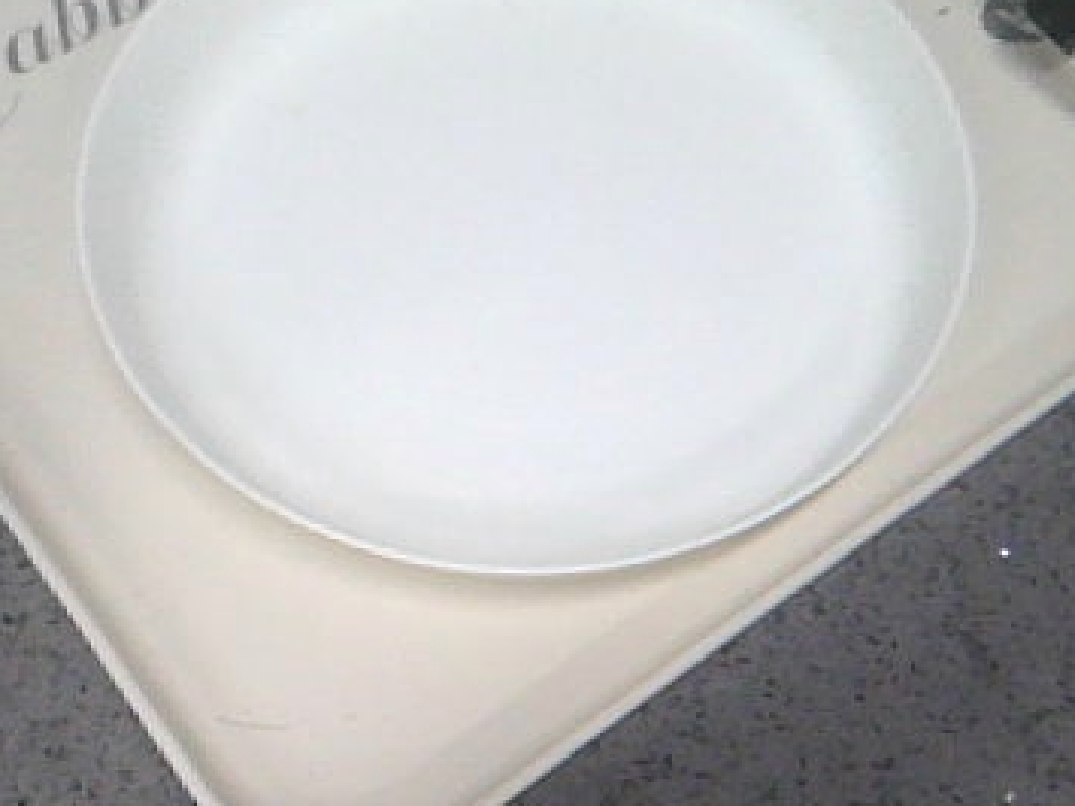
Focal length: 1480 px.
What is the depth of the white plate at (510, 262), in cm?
30.2
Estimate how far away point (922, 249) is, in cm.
31.4
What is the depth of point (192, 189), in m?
0.326
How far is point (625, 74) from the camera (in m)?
0.343
